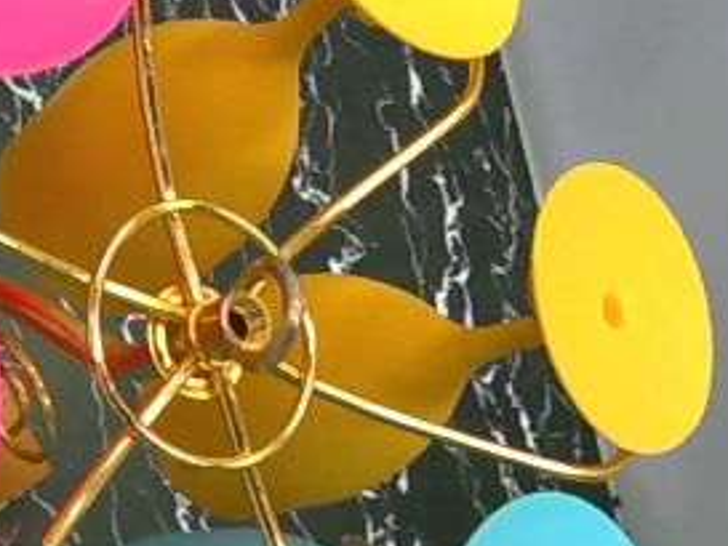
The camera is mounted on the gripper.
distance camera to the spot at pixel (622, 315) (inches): 11.0
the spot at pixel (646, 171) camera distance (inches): 33.3
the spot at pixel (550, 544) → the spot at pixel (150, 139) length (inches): 4.9
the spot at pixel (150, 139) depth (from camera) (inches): 8.5
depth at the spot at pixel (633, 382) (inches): 10.7
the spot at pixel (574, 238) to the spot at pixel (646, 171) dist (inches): 23.7
